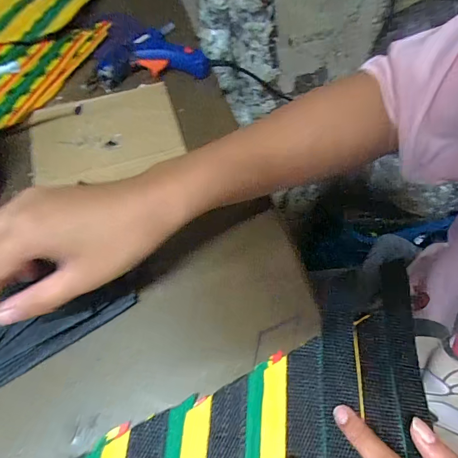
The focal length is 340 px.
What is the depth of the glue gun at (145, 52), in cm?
41.2
